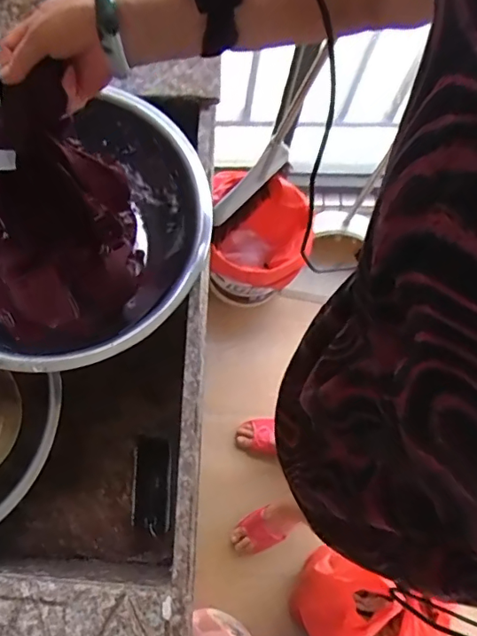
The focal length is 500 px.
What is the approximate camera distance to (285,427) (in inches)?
29.49

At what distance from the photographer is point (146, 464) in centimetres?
67.3

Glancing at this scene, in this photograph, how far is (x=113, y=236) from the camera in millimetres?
601

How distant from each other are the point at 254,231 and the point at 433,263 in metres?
1.02

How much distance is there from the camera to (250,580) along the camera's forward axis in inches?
45.69

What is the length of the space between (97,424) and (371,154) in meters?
1.14

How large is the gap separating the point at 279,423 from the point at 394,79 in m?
1.03

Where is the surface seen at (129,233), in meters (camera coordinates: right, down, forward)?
(-0.136, -0.099, 0.613)

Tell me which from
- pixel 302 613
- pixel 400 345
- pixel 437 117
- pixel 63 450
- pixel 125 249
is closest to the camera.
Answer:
pixel 437 117

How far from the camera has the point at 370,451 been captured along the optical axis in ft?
1.70

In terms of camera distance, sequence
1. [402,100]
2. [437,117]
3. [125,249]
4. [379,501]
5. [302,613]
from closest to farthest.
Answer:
[437,117] < [379,501] < [125,249] < [302,613] < [402,100]

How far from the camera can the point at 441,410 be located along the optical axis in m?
0.29

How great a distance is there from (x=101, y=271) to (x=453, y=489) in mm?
431

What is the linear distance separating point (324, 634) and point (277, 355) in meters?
0.68

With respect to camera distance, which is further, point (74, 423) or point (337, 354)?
point (74, 423)

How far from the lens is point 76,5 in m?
0.40

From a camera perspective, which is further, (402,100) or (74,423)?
(402,100)

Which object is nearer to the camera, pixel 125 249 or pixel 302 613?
pixel 125 249

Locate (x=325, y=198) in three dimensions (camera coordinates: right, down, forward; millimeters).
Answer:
(236, -327, 1517)

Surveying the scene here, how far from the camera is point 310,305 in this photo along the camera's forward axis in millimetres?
1433

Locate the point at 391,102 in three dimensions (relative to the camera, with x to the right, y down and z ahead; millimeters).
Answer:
(383, -544, 1440)

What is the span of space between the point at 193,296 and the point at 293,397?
26.3 centimetres

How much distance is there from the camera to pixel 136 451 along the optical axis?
680 mm
